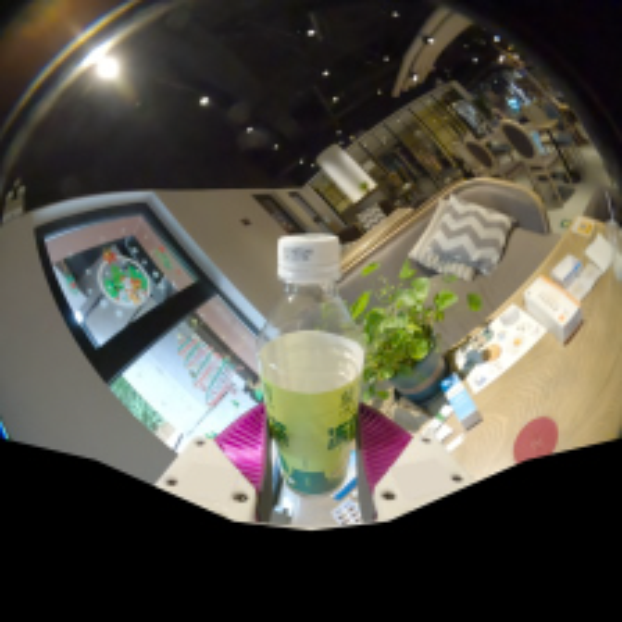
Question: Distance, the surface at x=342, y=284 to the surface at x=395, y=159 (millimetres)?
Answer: roughly 5344 millimetres

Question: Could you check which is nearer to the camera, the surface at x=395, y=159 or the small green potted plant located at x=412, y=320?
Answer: the small green potted plant located at x=412, y=320

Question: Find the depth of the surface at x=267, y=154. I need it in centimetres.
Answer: roughly 316.1 centimetres

